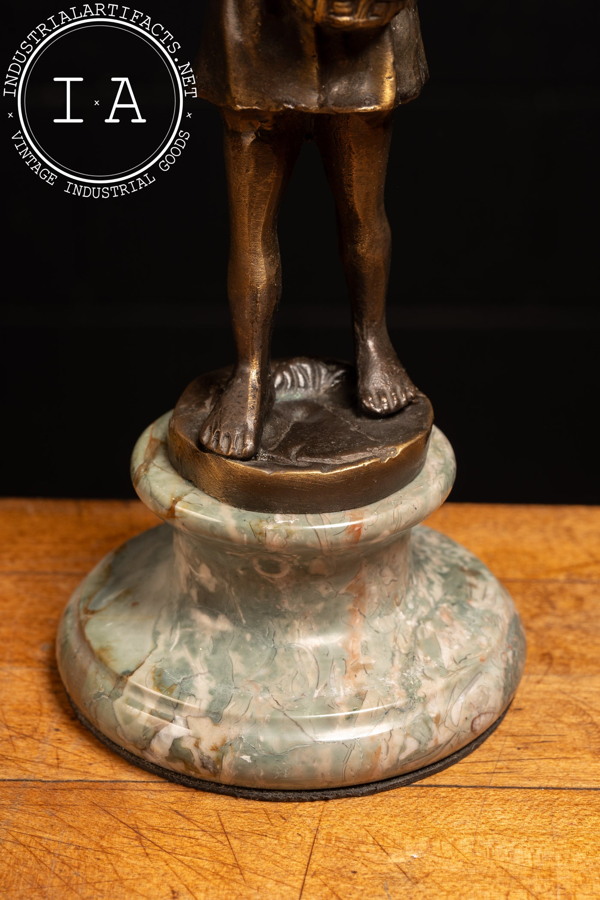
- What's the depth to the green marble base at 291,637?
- Somewhere near 15.4 in.
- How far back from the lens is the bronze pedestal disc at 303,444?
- 15.3 in or so.
